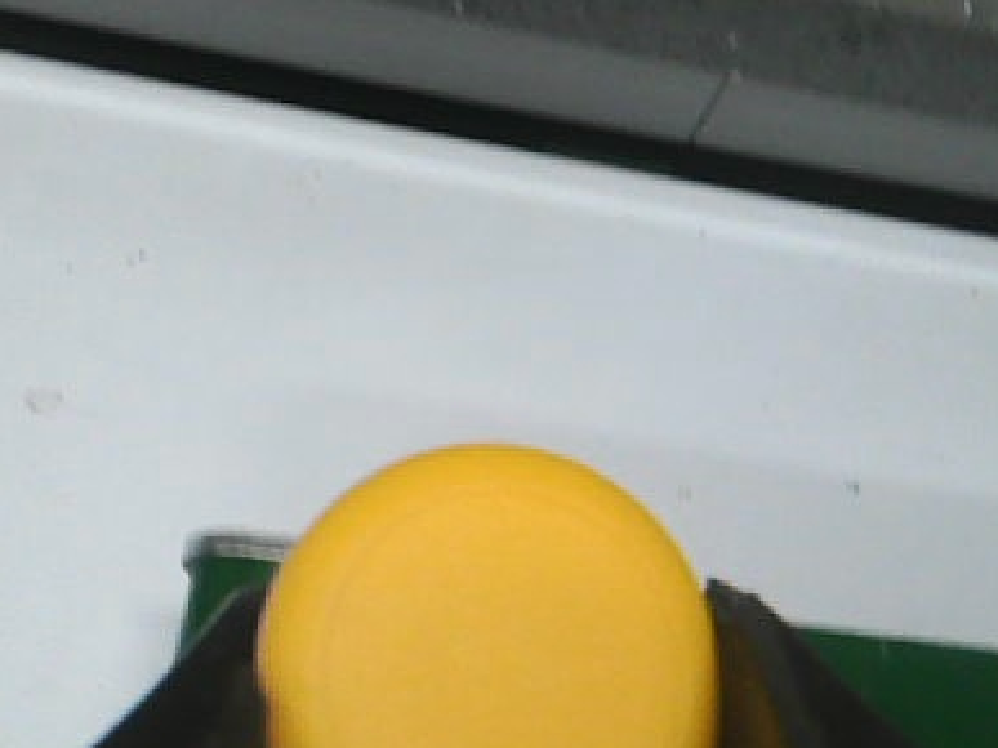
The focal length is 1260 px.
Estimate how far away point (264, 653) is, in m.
0.104
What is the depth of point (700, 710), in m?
0.105
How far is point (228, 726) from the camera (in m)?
0.094
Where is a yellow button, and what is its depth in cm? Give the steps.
Pixel: (493, 682)
Edges: (264, 693), (715, 693)
Size in the image = 715 - 264 = 451 px
True size ≈ 3.7 cm
Distance = focal length · true size / size in the image = 1260 · 3.7 / 451 = 10.3 cm
